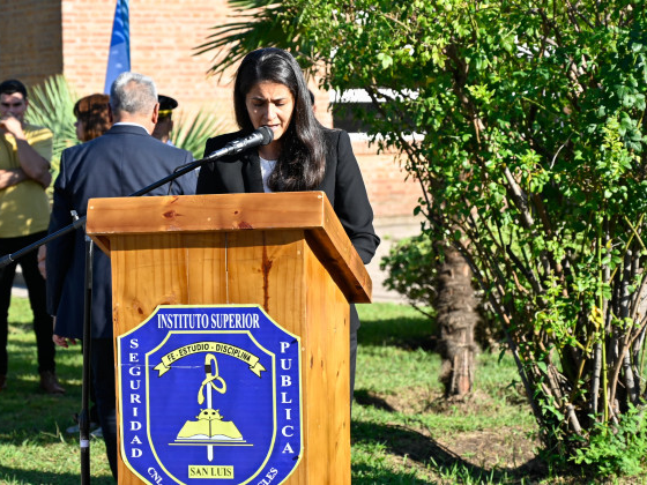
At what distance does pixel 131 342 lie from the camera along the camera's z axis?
261cm

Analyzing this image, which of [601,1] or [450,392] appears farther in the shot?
[450,392]

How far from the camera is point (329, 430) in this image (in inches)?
107

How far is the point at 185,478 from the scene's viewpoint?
8.52ft

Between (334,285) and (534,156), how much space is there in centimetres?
191

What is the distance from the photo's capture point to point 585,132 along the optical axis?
4.38 m

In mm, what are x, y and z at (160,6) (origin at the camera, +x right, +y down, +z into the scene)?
(-2546, -3680, 16177)

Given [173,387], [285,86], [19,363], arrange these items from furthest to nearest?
[19,363] > [285,86] > [173,387]

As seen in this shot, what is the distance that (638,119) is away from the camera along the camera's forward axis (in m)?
4.60

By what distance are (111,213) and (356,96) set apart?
3119 millimetres

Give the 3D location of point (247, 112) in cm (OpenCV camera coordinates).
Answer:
(-25, -43, 345)

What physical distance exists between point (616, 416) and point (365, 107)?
200cm

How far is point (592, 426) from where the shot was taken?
484 centimetres

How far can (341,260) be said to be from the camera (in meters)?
2.71

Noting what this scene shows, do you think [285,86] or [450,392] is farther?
[450,392]

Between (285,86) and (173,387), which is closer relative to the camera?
(173,387)

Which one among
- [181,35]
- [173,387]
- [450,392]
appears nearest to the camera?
[173,387]

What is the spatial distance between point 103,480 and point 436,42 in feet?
8.72

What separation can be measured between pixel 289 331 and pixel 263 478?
0.37 metres

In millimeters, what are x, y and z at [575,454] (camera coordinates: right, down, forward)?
(1170, 983, 4862)

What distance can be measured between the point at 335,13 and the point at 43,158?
2.98 meters

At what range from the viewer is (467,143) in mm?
4767

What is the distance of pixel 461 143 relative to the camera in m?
4.67
